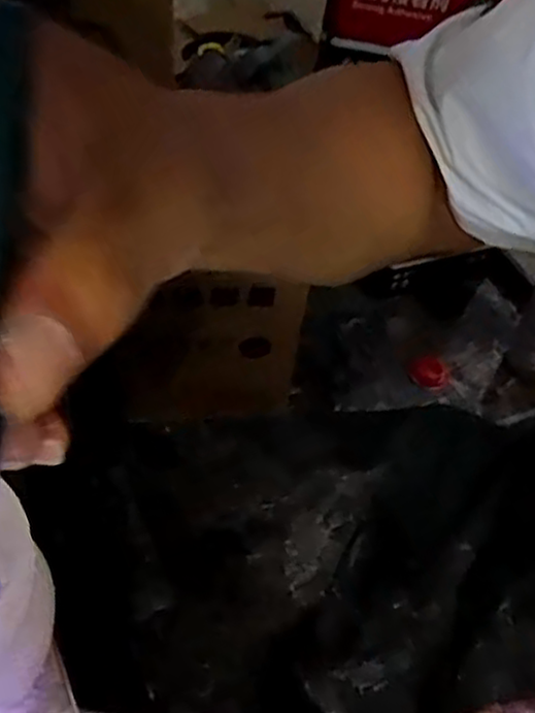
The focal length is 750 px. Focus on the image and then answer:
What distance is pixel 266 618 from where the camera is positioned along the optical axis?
1.364 ft

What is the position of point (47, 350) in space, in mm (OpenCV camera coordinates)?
(-38, -1, 127)

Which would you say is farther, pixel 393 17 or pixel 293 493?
pixel 393 17

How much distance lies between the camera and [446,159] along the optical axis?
0.341 metres

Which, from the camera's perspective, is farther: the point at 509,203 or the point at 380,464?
the point at 380,464

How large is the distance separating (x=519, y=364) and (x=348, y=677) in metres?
0.959

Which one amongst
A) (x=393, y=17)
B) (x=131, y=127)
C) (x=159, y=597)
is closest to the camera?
(x=131, y=127)

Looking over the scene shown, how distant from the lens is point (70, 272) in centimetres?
13.5

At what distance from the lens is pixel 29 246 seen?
131 mm

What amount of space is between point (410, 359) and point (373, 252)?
0.936m

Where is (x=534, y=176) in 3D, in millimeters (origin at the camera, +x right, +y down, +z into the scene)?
(111, -75, 319)

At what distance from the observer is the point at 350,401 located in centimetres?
117.7

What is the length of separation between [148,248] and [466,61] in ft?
0.741

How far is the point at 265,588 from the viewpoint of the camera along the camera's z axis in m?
0.429

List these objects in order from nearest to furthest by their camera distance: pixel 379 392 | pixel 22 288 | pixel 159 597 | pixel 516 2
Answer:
pixel 22 288, pixel 516 2, pixel 159 597, pixel 379 392

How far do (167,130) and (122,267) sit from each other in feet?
0.144

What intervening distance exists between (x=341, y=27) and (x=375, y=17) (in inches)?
1.82

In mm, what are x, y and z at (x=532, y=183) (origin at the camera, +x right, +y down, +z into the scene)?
(112, -73, 324)

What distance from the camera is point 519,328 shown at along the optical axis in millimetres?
1288

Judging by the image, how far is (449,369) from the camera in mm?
1241

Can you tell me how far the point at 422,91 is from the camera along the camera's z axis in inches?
13.41

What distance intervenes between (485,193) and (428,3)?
0.709 meters

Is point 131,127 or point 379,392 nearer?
point 131,127
